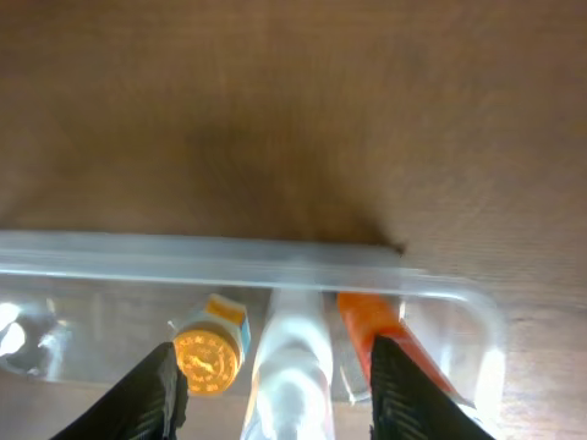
Q1. Which way, and how far, should the hand shift sideways to be centered on the gold lid?
A1. left by 2.7 centimetres

Q2. Report the distance the gold lid lies ahead of the fingertips along the gripper's heading.
A2. 8.9 centimetres

